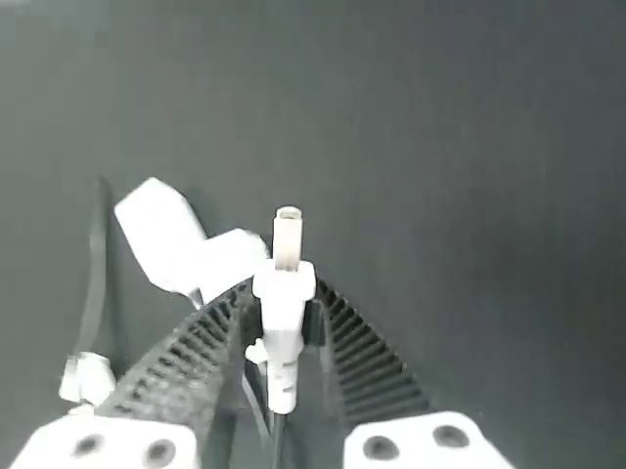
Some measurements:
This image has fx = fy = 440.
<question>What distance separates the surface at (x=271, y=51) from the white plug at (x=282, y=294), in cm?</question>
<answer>17.1 cm</answer>
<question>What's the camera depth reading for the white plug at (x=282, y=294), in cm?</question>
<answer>11.7 cm</answer>
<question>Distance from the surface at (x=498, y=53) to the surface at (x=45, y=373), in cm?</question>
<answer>29.2 cm</answer>
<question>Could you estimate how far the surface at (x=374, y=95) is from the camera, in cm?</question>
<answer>21.9 cm</answer>
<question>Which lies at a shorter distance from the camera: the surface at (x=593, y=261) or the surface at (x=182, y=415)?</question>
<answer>the surface at (x=182, y=415)</answer>
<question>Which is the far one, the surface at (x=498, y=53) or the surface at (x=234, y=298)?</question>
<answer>the surface at (x=498, y=53)</answer>
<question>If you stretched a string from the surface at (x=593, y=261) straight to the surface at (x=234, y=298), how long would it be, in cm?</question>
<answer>14.5 cm</answer>
